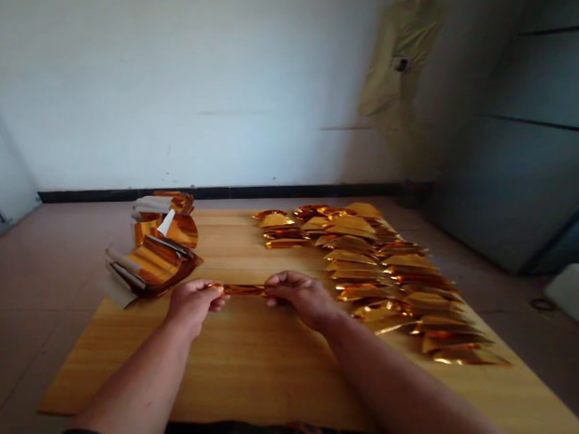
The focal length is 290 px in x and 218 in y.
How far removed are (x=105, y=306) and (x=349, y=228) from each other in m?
0.540

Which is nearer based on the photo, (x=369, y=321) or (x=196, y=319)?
(x=196, y=319)

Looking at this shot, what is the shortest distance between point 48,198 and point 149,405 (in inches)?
83.07

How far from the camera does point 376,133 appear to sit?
181.9 centimetres

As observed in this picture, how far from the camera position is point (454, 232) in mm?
1781

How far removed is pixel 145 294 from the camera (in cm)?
47.2

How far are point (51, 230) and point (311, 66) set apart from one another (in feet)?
6.049

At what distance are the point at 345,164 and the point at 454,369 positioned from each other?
5.551 ft

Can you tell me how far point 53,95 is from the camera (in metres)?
1.280

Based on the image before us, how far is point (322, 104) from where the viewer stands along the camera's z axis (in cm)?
162.0

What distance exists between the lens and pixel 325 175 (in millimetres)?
2026

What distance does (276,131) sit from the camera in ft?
5.528

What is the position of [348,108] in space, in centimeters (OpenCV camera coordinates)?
(30.0, -77.4, 167.3)

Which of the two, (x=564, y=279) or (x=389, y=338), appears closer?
(x=389, y=338)

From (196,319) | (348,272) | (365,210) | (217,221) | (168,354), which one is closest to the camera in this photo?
(168,354)

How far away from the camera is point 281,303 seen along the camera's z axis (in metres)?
0.486

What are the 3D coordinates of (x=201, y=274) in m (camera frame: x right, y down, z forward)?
(-0.171, 0.149, 0.556)

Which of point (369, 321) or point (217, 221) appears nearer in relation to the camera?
point (369, 321)

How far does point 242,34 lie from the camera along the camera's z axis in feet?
4.295

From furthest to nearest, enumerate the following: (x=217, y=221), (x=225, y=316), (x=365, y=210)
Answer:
1. (x=365, y=210)
2. (x=217, y=221)
3. (x=225, y=316)

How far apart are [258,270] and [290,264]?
0.065 metres

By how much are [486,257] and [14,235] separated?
247.6 centimetres

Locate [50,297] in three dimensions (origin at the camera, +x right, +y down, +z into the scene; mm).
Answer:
(-957, 442, 1014)
